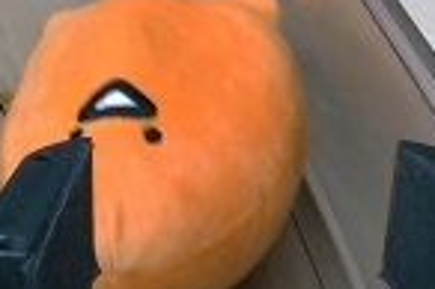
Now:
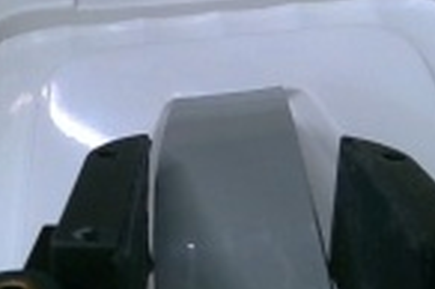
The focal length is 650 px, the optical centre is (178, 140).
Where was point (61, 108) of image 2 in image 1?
out of view
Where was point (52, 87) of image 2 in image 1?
out of view
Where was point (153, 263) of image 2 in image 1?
on the gripper
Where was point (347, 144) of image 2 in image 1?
on the gripper
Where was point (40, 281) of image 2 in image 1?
on the gripper
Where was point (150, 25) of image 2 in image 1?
out of view
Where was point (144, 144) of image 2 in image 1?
on the gripper
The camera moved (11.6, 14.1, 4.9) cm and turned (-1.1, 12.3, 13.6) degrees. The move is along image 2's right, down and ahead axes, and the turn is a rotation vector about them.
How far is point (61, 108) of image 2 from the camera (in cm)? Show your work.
Match in image 1: out of view, so can't triangulate
Depth by eye ≈ 17.0 cm
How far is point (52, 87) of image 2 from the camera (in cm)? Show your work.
Match in image 1: out of view, so can't triangulate
Depth by eye ≈ 17.3 cm
